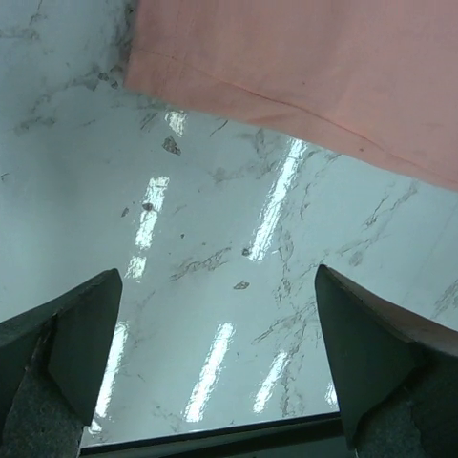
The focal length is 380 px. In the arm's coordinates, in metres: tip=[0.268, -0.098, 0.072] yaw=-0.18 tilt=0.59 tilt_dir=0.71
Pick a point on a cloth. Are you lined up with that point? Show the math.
Cloth: at (400, 85)
Where the gripper would land: (171, 219)
Offset right in the picture: about 0.142 m
Offset up in the picture: about 0.064 m
Picture right, in the arm's axes = (cos(yaw), sin(yaw)) = (cos(-0.18), sin(-0.18)) = (0.984, -0.179)
Picture up, in the arm's axes = (-sin(yaw), cos(yaw)) = (0.179, 0.984)
Move = offset right * picture right + offset up * picture up = 0.142 * (0.984, -0.179) + 0.064 * (0.179, 0.984) = (0.151, 0.038) m
New position = tip + move = (0.268, -0.098) + (0.151, 0.038) = (0.419, -0.060) m
Length of the move = sqrt(0.151^2 + 0.038^2) = 0.156 m
Lined up (within 0.02 m)? 0.156 >= 0.02, so no
